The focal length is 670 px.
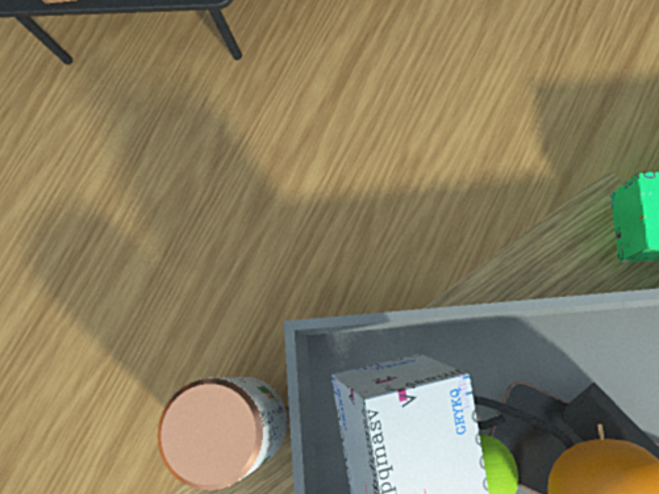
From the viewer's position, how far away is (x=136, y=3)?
531 millimetres

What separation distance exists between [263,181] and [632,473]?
0.368 metres

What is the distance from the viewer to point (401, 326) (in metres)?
0.555

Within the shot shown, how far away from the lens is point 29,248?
0.613m

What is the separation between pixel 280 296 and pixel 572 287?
24.8cm

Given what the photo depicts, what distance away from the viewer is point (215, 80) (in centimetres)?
62.5

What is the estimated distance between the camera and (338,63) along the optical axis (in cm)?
61.6

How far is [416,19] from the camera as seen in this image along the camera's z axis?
617mm

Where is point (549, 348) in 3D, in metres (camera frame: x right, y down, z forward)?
(0.180, 0.084, 0.548)

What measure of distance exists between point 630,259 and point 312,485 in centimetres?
31.3

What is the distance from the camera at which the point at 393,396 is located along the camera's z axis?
38.7cm

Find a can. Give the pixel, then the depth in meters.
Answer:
(220,430), 0.457 meters

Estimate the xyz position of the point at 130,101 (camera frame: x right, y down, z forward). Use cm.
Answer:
(-18.9, -13.8, 63.0)

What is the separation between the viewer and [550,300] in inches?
19.09

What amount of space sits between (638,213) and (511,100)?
0.155 metres
